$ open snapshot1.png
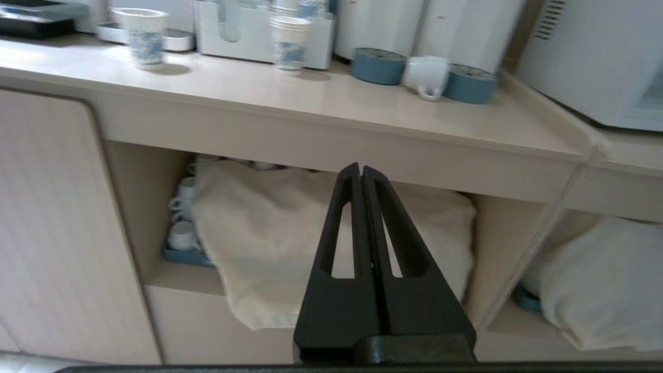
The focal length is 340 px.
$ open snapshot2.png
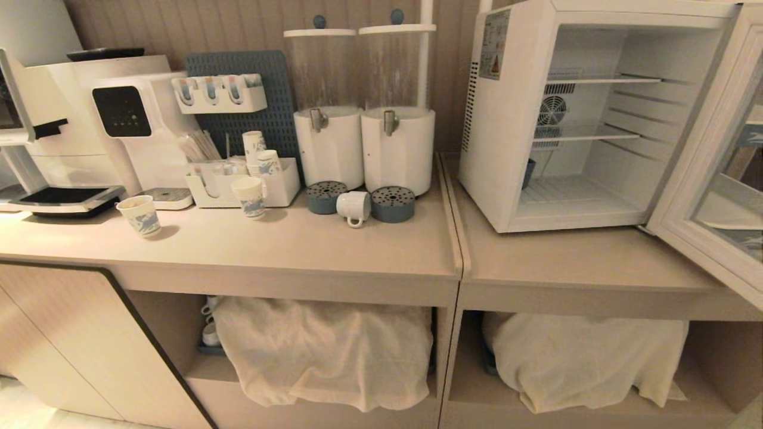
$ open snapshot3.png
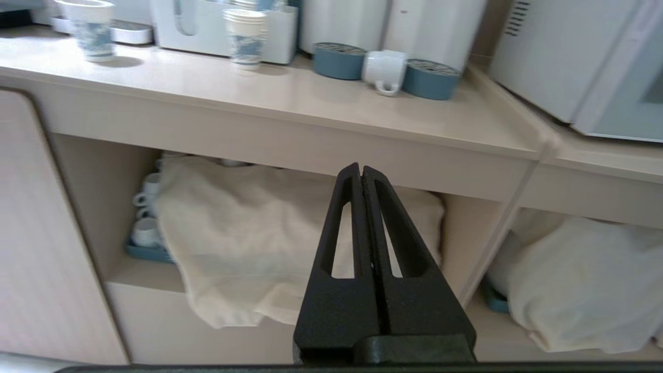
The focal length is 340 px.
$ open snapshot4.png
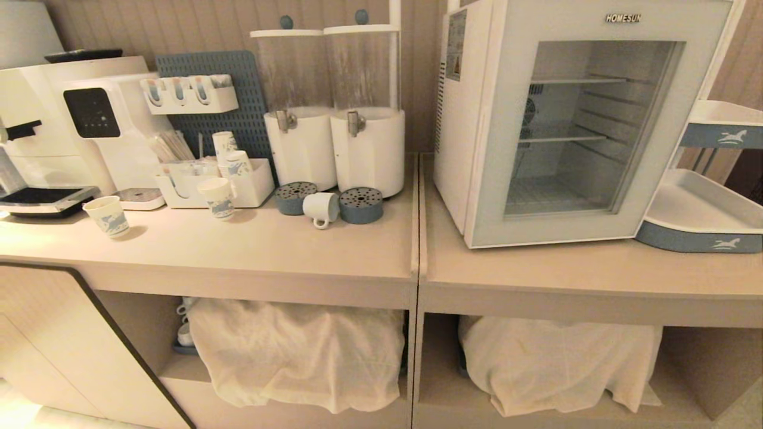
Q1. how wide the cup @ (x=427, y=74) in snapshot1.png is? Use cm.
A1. 8.4 centimetres, roughly.

